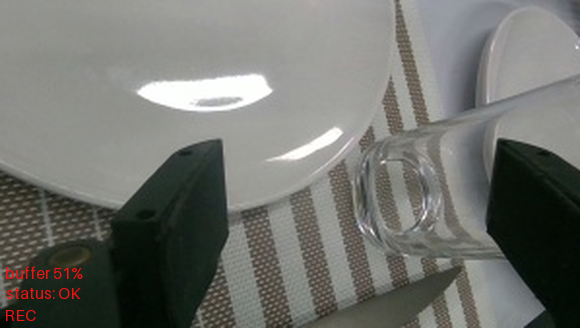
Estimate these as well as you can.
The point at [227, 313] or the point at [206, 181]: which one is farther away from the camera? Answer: The farther one is the point at [227, 313].
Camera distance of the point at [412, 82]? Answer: Approximately 231 millimetres.
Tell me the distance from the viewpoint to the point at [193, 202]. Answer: The depth is 79 millimetres.
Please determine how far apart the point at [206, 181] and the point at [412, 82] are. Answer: Around 175 millimetres.
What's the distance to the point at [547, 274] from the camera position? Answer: The point at [547, 274] sits about 77 millimetres away.
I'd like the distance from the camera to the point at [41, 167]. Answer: The camera is 114 millimetres from the point at [41, 167].
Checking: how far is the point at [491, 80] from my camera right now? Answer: About 237 millimetres.
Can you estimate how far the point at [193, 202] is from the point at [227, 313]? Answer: About 89 millimetres, straight-line.
